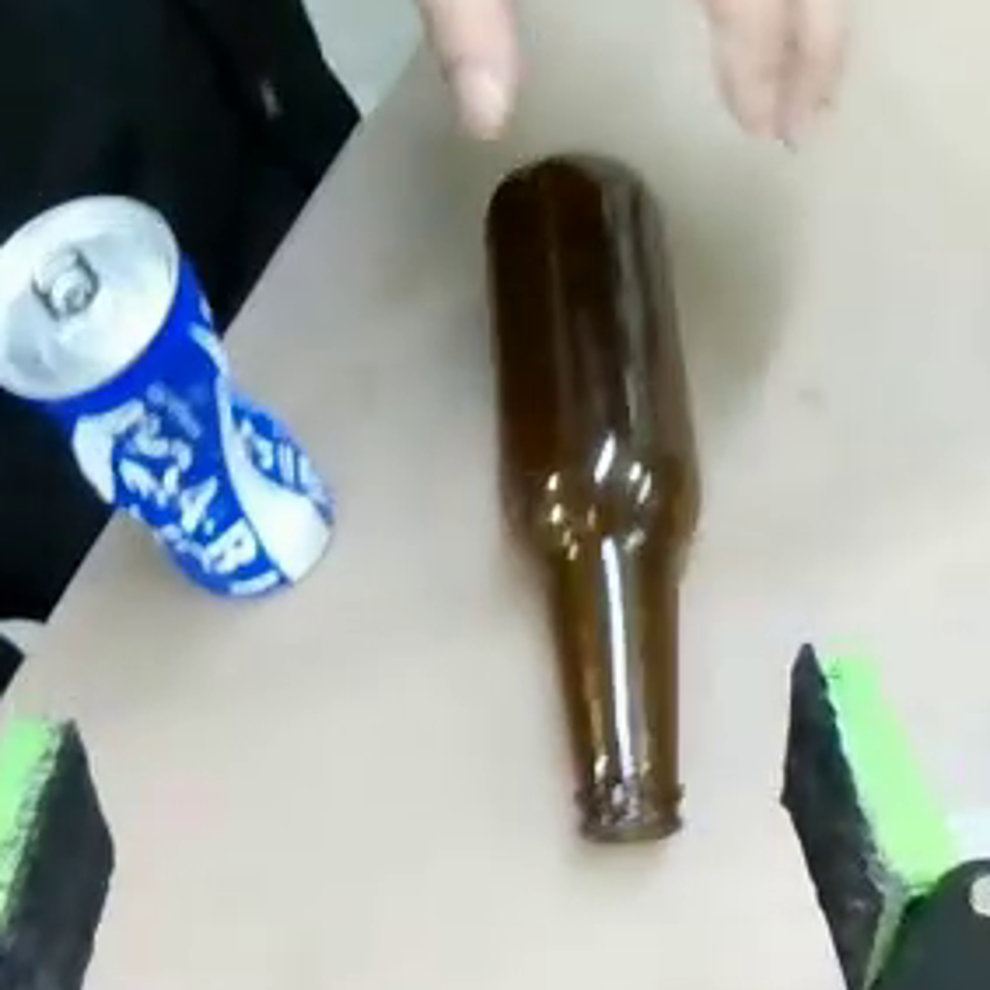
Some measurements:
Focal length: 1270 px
The true width of the brown bottle is 50 millimeters.
The z-distance from the camera to the brown bottle is 322 millimeters.
Looking through the camera, the blue can is about 274 millimeters away.
The straight-line distance between the brown bottle located at (592, 383) and the blue can located at (92, 320) is 128 millimeters.
